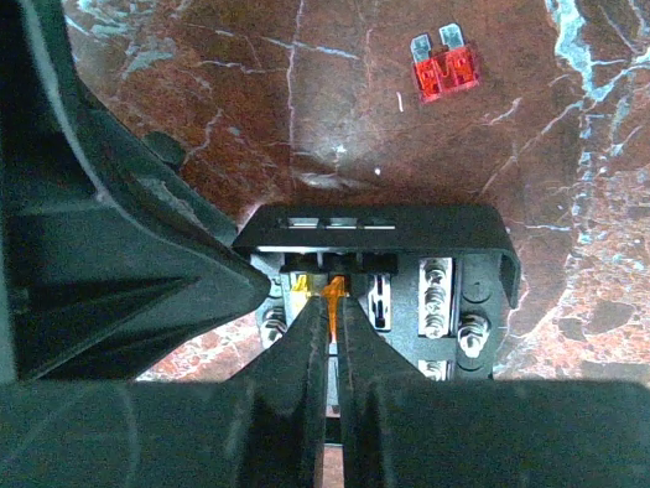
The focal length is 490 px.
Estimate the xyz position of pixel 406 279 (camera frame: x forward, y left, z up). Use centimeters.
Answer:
(15.0, -2.5, -1.1)

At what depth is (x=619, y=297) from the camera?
0.168 metres

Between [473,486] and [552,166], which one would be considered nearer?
[473,486]

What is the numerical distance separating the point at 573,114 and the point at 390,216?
0.205ft

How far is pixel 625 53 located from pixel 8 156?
0.151 m

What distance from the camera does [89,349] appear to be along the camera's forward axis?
12.3cm

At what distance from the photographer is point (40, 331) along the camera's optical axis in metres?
0.103

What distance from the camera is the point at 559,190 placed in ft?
0.505

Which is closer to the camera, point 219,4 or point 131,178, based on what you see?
point 131,178

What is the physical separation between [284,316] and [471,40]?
10.5 centimetres

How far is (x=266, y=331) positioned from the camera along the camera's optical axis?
170mm

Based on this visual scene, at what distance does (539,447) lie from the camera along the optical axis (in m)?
0.031

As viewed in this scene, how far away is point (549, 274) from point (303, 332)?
10.2 cm

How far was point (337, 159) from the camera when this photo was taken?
0.530 ft

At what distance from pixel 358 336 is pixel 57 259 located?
6.4 centimetres

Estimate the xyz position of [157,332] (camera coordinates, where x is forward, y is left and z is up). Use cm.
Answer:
(13.6, 4.6, -2.5)

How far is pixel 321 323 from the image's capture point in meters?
0.119

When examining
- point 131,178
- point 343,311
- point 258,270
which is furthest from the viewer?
point 258,270

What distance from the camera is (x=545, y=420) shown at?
32 mm

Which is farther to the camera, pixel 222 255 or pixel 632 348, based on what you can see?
pixel 632 348

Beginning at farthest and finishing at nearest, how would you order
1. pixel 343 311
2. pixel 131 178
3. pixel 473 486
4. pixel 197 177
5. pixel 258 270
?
pixel 197 177 > pixel 258 270 > pixel 343 311 > pixel 131 178 > pixel 473 486

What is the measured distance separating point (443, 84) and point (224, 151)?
0.075 meters

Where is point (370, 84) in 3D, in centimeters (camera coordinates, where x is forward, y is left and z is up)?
(14.9, -1.4, 4.9)
